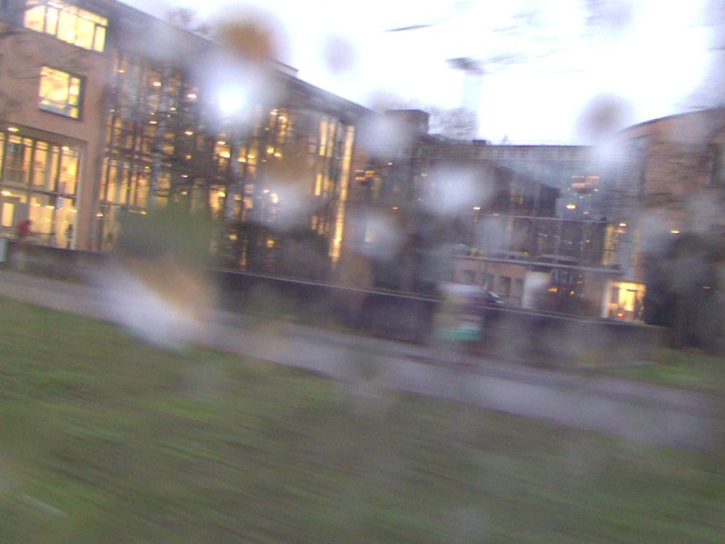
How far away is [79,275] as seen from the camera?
2222cm

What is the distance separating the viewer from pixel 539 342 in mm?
12829

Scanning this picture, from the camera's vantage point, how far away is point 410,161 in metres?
20.1

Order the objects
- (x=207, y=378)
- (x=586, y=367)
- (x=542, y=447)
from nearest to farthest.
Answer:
(x=542, y=447) < (x=207, y=378) < (x=586, y=367)

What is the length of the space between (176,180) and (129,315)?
1386 cm

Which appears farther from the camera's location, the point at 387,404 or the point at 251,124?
the point at 251,124

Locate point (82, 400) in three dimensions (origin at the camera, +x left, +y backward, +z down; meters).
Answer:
(2.37, -6.78, 1.07)

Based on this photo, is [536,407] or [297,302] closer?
[536,407]

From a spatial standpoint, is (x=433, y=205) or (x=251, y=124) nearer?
(x=433, y=205)

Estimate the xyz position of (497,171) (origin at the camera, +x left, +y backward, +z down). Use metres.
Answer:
(-3.83, -20.81, -2.72)

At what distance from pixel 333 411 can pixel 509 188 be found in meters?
15.6

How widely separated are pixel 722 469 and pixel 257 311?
13.7 metres

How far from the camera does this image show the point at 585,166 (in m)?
16.9

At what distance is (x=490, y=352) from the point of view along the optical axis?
1346cm

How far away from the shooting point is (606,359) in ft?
42.7

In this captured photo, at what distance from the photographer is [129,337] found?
10.7 m

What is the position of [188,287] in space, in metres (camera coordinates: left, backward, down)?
(4.18, -19.09, 0.40)

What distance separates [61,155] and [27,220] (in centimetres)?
819

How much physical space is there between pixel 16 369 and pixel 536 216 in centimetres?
4604

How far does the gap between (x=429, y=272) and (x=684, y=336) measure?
827 cm

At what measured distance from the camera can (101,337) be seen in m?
10.4

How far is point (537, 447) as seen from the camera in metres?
5.93

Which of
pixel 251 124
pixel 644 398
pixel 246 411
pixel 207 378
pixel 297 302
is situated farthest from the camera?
pixel 251 124
